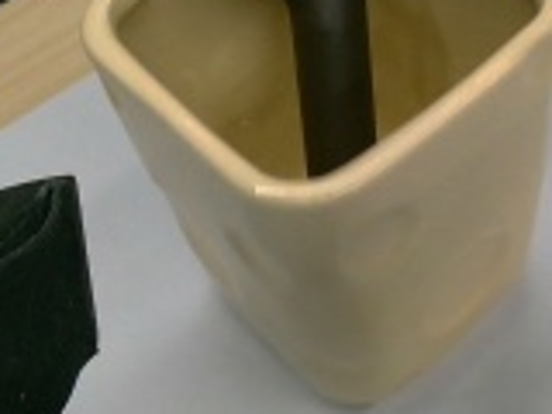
- How much farther from the viewer is the spot at pixel (119, 270) than the cup at (339, 215)?
1. 131 mm 2. 62 mm 3. 581 mm 4. 276 mm
- 1.
- So how far away from us is the spot at pixel (546, 198) in this picture?
1. 117 mm 2. 56 mm 3. 500 mm 4. 242 mm
- 4.
- Say the depth of the spot at pixel (326, 225).
1. 132 mm 2. 87 mm
- 1.
